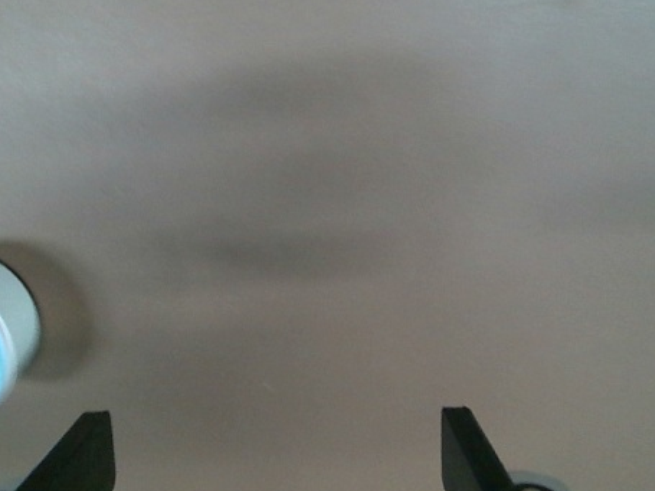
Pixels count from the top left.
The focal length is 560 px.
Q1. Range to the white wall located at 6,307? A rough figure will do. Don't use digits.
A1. Three hundred eighty-two millimetres

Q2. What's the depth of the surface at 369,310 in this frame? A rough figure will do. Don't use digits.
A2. Three hundred seventy-eight millimetres

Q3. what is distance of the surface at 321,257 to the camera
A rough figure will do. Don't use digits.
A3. Three hundred seventy millimetres

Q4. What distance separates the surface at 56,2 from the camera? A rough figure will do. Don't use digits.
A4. Three hundred thirty-nine millimetres

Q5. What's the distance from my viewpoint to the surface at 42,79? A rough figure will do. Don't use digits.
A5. Three hundred fifty-nine millimetres

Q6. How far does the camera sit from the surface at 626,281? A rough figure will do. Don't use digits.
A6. Three hundred forty-two millimetres

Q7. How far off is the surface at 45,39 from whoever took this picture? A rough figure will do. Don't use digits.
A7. Three hundred forty-nine millimetres

